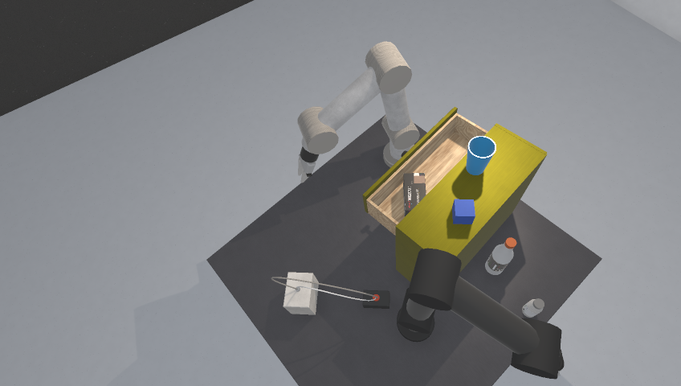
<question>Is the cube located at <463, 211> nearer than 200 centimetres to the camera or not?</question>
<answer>Yes</answer>
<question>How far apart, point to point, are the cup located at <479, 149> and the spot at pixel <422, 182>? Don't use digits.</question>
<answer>Nineteen centimetres</answer>
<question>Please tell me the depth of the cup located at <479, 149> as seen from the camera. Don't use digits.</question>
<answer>One hundred seven centimetres</answer>
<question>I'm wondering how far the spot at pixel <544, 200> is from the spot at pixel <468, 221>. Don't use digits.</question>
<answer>One hundred sixty-three centimetres</answer>
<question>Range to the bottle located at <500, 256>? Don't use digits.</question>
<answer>One hundred twenty centimetres</answer>
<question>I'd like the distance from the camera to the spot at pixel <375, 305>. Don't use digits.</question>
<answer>One hundred twenty-nine centimetres</answer>
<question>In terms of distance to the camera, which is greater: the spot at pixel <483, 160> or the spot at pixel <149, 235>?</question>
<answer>The spot at pixel <149, 235></answer>
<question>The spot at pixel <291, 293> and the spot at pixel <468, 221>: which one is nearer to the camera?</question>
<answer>The spot at pixel <468, 221></answer>
